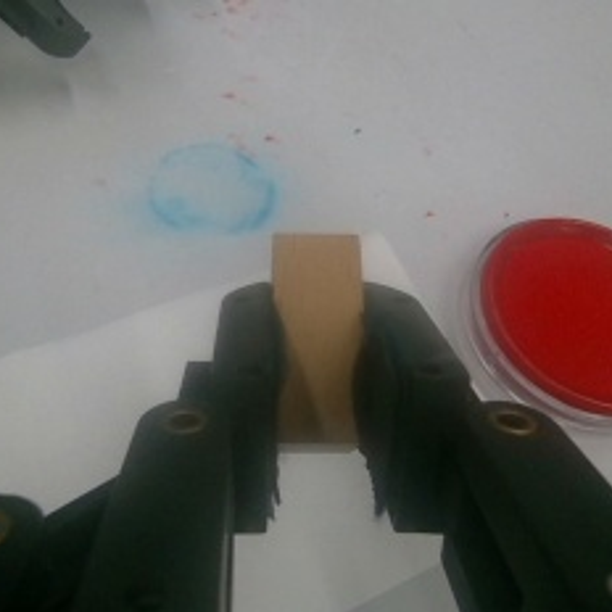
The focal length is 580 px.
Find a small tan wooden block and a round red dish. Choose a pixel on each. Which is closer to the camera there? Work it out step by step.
Small tan wooden block: pixel (317, 259), depth ~ 9.7 cm
Round red dish: pixel (584, 325), depth ~ 19.3 cm
Depths: 9.7 < 19.3
Closer to the camera: small tan wooden block
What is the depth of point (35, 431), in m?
0.172
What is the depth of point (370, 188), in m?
0.230
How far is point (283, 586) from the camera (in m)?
0.158
